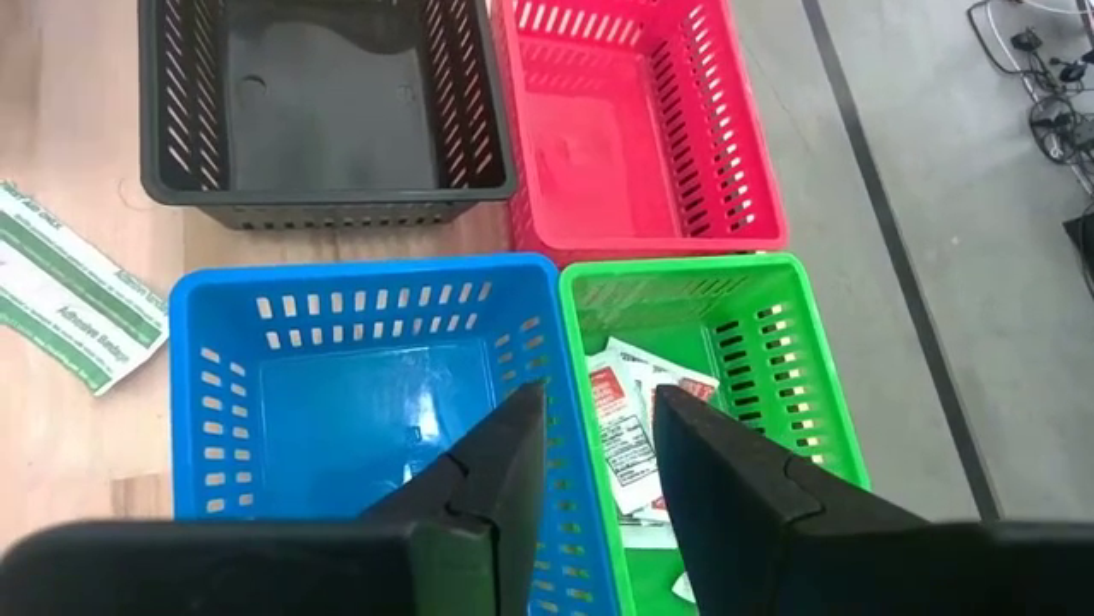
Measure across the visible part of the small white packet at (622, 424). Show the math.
Actual size ≈ 6.4 cm
Opposite edges: (606, 351), (641, 506)
Apparent size = √((641 - 606)² + (506 - 351)²) = 159 px
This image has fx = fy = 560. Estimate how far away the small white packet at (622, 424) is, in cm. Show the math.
Distance = focal length × actual size / apparent size = 560 × 6.4 / 159 = 22.5 cm
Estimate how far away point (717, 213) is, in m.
0.263
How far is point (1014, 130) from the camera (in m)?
2.025
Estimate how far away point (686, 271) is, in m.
0.211
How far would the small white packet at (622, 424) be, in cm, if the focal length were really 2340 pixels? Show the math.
Distance = focal length × actual size / apparent size = 2340 × 6.4 / 159 = 94.2 cm
